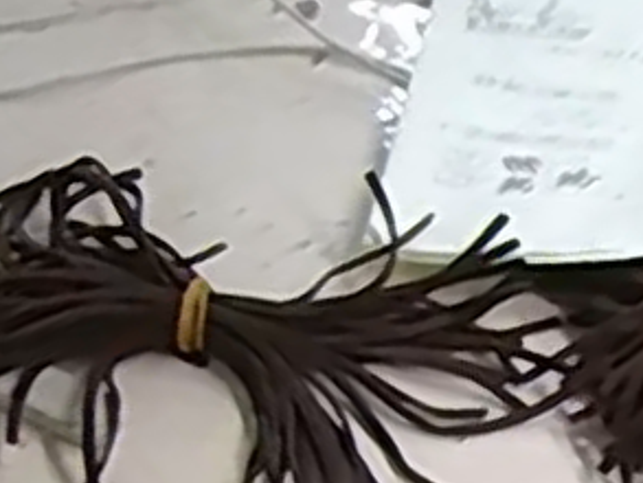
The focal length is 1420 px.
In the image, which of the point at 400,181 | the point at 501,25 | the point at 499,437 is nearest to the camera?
the point at 499,437

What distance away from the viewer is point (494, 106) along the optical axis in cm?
59.5

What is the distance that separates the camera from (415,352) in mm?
513

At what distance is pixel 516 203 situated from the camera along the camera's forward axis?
548 mm

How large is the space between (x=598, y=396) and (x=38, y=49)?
1.000 ft

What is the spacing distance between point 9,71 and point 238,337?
0.200 meters

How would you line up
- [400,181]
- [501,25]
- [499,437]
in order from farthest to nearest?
1. [501,25]
2. [400,181]
3. [499,437]

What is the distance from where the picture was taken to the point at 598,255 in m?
0.521

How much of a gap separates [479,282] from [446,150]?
0.237ft

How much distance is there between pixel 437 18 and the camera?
64.1cm

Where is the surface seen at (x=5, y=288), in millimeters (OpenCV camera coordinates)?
(-113, 17, 504)

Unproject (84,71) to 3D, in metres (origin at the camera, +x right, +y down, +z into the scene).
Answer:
(-0.105, -0.075, 0.629)

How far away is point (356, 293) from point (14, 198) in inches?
5.62

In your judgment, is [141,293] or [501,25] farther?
[501,25]

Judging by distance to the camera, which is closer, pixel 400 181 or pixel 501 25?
pixel 400 181

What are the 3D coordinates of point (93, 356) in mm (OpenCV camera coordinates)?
(-81, 41, 499)

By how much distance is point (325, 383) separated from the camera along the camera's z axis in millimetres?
498

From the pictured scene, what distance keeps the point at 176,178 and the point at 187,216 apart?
0.104 ft

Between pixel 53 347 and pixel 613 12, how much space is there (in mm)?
292

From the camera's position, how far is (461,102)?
595mm

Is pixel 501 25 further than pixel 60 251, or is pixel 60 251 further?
pixel 501 25

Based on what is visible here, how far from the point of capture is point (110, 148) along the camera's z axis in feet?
1.932

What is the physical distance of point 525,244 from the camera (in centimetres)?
52.2
